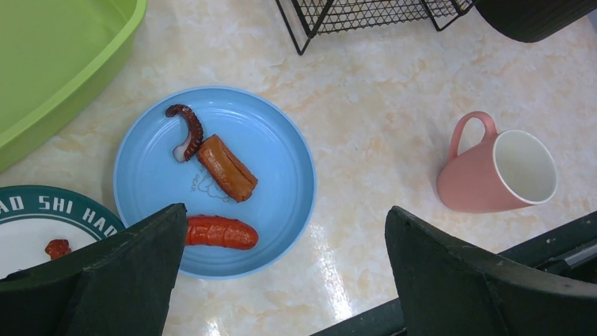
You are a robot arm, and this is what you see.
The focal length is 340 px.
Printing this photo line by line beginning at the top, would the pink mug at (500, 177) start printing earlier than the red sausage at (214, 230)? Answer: yes
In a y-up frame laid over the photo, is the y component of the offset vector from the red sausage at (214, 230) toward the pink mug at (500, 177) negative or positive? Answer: positive
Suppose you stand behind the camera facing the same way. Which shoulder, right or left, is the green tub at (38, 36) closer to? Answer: left
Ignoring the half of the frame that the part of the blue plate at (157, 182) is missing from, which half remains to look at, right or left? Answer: left
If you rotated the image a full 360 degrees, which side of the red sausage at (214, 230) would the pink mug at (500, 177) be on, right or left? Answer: right
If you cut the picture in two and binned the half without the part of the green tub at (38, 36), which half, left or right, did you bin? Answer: right
